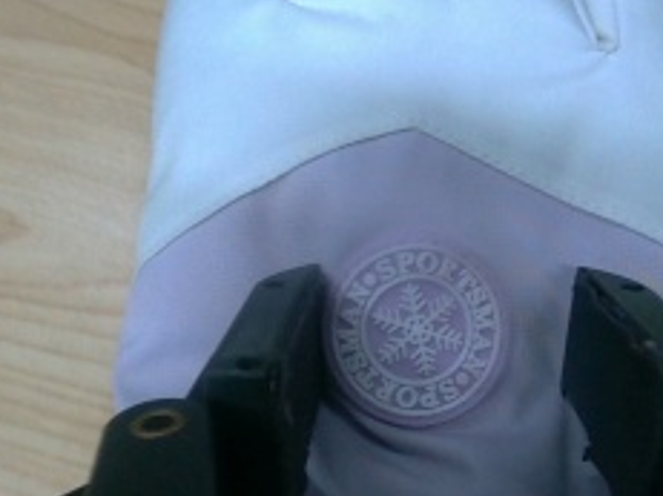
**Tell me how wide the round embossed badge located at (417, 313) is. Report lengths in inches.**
1.0 in

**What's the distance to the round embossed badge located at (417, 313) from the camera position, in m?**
0.089 m

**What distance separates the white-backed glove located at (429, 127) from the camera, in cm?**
10.5 cm

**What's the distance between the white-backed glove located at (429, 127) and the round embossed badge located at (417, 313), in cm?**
3.5 cm

